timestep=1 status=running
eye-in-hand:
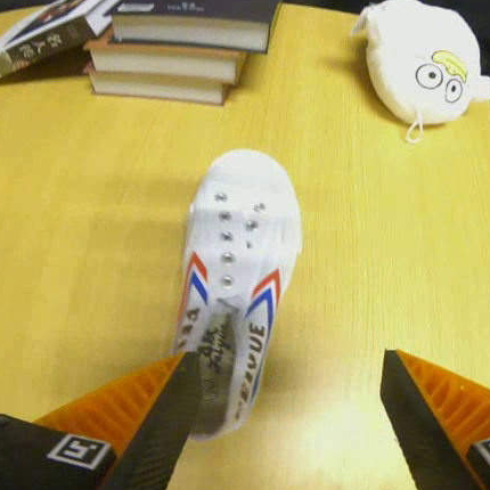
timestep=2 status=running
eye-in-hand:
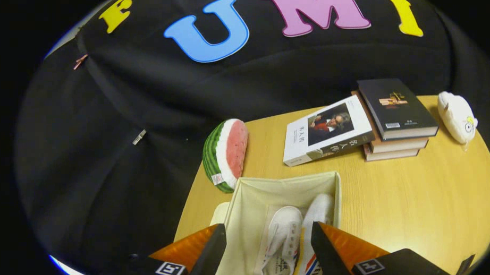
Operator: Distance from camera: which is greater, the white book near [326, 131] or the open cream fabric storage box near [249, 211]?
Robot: white book
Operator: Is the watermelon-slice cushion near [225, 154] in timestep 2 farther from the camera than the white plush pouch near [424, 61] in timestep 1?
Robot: yes
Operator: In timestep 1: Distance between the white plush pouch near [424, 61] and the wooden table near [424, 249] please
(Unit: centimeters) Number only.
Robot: 22.4
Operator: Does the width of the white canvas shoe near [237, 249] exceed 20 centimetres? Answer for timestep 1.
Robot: no
